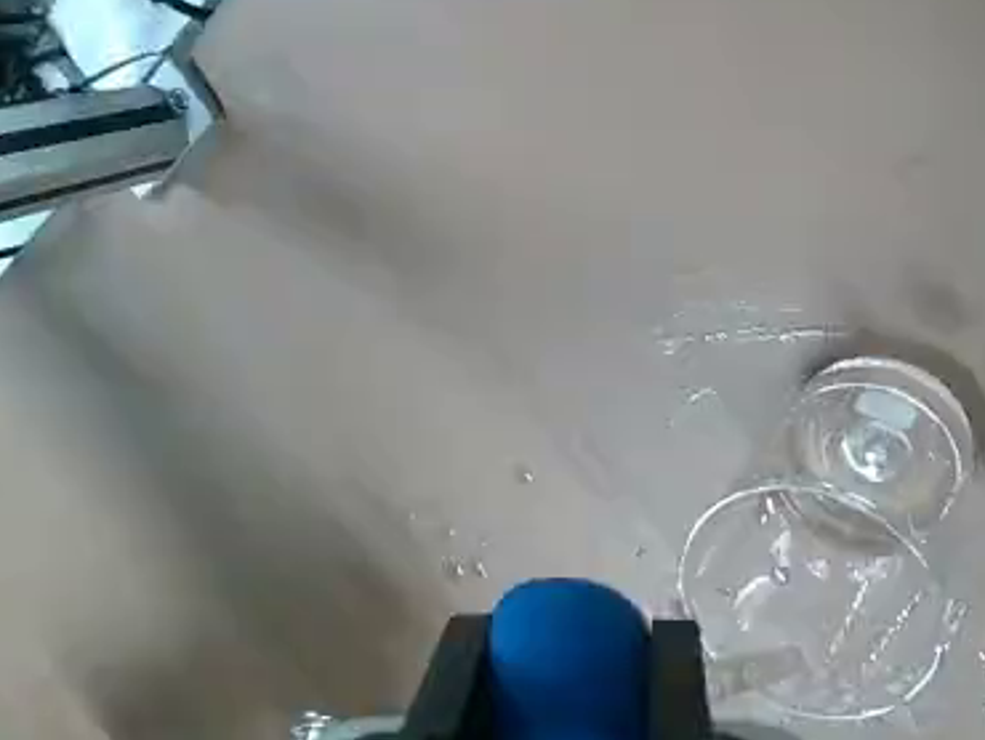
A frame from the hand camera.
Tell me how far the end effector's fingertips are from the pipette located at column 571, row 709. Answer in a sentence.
That's about 25 millimeters.
